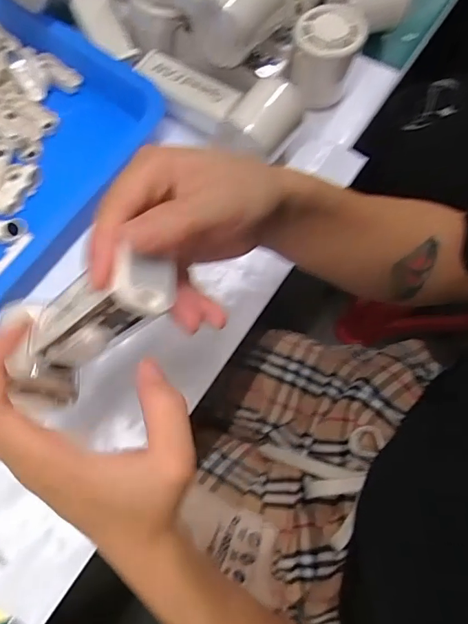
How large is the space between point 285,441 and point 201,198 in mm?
383

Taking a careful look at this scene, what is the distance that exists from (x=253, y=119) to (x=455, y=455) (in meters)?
0.448

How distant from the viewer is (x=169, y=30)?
0.439 meters

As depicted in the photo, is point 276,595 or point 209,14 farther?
point 276,595

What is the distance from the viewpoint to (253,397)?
56.6cm

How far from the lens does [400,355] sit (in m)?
0.574

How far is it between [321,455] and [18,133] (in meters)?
0.441

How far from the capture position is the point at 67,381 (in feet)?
0.861

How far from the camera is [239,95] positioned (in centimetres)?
41.2

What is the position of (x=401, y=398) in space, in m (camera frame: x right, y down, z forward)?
(0.176, 0.097, 0.516)

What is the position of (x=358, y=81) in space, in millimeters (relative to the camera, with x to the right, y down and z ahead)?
(112, -214, 482)

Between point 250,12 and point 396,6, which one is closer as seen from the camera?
point 250,12

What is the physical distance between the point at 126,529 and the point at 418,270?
0.286m

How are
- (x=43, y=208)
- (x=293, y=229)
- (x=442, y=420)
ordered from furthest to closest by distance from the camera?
(x=442, y=420) > (x=43, y=208) > (x=293, y=229)

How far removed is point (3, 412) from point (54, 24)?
0.397m

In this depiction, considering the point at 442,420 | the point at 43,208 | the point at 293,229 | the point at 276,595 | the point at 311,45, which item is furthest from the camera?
the point at 442,420

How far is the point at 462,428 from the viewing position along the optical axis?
580 mm

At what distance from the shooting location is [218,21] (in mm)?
387

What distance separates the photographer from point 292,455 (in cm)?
49.5

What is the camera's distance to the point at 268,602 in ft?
1.598

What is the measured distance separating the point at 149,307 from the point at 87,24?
15.16 inches

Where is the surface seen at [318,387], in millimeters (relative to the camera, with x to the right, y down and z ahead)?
(95, 91, 545)

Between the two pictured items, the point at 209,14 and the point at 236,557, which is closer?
the point at 209,14
